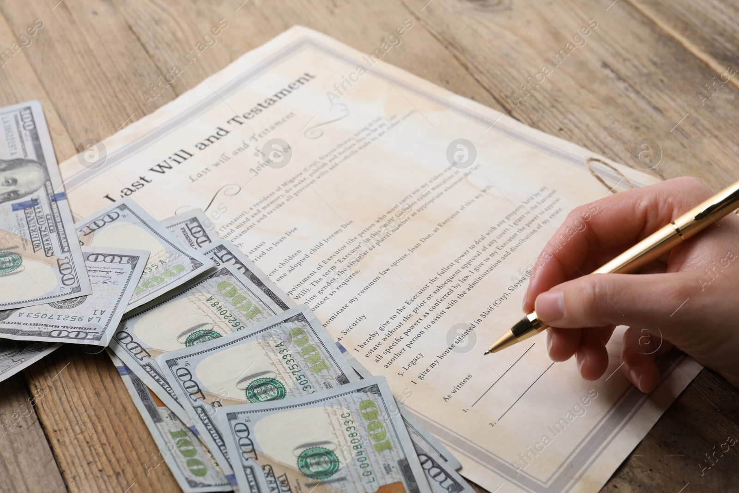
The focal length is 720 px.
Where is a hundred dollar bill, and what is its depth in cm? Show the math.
Location: (254, 369)
Opposite edges: (177, 395), (334, 344)
Span in pixels = √((334 − 177)² + (395 − 344)²) = 165 px
True span ≈ 6.5 cm
Depth = focal length × true span / span in pixels = 720 × 6.5 / 165 = 28.4 cm
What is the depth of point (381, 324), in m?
0.298
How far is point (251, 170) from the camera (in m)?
0.360
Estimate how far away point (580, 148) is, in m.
0.362
